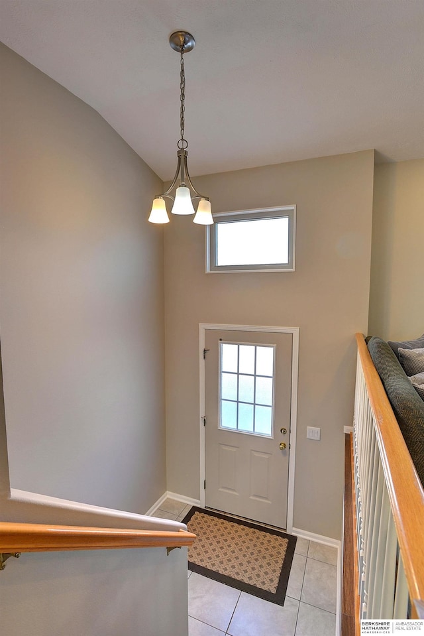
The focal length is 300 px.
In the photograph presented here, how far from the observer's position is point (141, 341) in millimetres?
2979

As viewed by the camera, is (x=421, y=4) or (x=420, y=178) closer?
(x=421, y=4)

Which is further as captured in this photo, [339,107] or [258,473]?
[258,473]

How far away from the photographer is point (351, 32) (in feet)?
5.26

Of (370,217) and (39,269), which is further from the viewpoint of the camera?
(370,217)

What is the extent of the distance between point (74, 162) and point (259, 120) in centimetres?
142

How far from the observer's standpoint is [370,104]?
205 centimetres

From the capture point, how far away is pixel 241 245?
9.90ft

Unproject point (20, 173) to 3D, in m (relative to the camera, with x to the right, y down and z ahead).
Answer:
(-1.16, -0.88, 1.81)

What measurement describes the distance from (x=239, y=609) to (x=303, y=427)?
1455mm

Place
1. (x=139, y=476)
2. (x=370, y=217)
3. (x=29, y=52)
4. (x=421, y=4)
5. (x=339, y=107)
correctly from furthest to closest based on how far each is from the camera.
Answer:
(x=139, y=476) → (x=370, y=217) → (x=339, y=107) → (x=29, y=52) → (x=421, y=4)

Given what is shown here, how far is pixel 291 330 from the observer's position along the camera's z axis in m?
2.80

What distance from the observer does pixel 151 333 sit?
3.13m

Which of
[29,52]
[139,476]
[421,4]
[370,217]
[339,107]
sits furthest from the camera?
[139,476]

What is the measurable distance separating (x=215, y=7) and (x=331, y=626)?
3891mm

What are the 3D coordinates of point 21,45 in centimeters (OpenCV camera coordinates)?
(-110, -157, 172)

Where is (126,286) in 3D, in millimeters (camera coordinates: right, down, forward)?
(-792, -293, 2744)

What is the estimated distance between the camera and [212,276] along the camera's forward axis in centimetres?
307

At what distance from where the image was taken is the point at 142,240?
2949 mm

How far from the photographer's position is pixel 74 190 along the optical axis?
2.19m

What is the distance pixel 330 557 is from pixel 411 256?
2.78 metres

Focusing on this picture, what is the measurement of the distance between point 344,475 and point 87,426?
6.89 ft

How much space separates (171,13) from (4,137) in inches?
44.7
